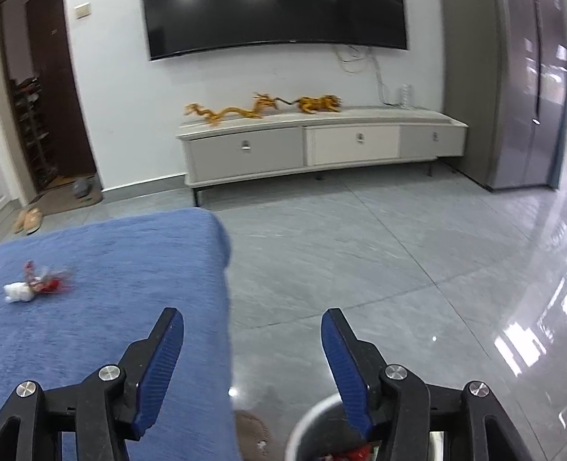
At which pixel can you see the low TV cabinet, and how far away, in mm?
[321,148], 1592 mm

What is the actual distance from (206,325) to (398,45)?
197.5 cm

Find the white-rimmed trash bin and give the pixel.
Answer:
(301, 450)

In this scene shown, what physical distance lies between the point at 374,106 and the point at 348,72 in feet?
0.973

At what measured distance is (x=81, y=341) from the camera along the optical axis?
0.288 m

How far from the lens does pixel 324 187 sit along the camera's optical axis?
173.0 centimetres

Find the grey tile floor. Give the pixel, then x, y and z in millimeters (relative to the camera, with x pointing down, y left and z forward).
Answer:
[403, 265], at (136, -484, 1123)

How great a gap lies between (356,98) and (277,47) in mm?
597

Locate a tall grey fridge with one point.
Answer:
[510,70]

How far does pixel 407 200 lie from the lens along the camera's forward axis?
1.579 metres

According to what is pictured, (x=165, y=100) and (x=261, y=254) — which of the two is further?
(x=165, y=100)

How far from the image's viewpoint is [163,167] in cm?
171.8

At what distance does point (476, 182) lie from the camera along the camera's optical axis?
1800 mm

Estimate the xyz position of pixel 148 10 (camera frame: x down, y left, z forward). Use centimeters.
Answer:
(-117.5, 67.3, 114.0)

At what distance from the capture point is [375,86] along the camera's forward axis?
174.8cm

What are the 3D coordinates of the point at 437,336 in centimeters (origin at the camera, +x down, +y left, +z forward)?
(32.8, -50.1, 82.0)

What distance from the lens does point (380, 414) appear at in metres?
0.068

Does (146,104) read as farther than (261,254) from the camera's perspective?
Yes

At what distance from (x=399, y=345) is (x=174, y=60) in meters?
1.708

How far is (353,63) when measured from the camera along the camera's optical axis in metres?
1.639
